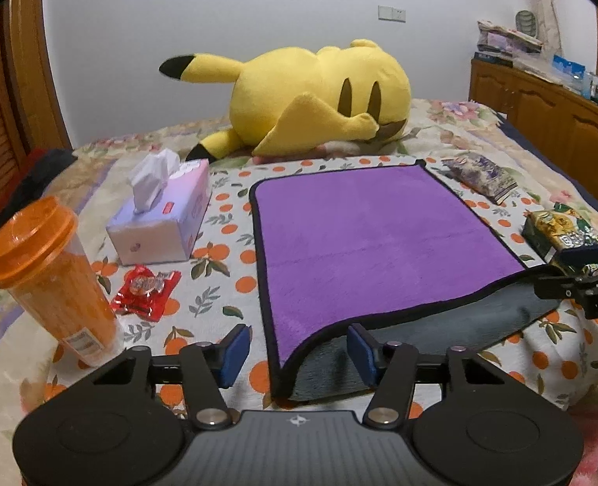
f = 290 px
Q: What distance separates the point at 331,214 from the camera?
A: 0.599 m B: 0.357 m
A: B
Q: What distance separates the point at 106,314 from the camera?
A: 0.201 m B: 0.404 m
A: A
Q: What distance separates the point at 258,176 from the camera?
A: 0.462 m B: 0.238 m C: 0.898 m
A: A
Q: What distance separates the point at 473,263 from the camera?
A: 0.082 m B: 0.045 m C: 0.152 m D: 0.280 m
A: D
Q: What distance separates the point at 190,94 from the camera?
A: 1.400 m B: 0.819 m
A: A
